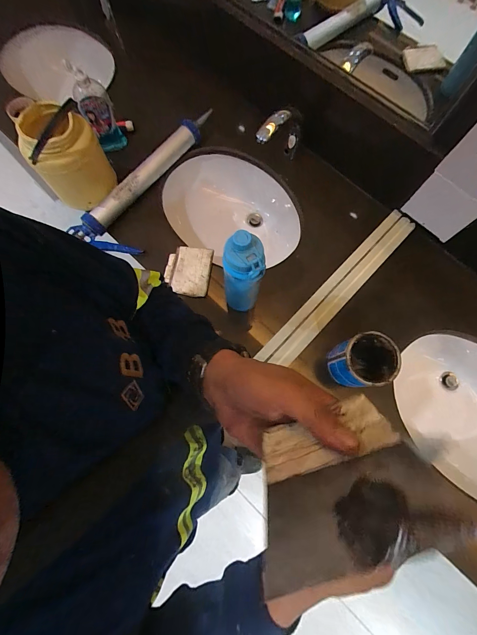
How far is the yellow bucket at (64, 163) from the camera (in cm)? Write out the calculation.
Opposite edges: (26, 106), (106, 197)
Actual span ≈ 28.2 cm
Apparent span = sqrt((106 - 26)^2 + (197 - 106)^2) = 121 px
Focal length ≈ 290 px
Depth = focal length * actual span / apparent span = 290 * 28.2 / 121 = 67.6 cm
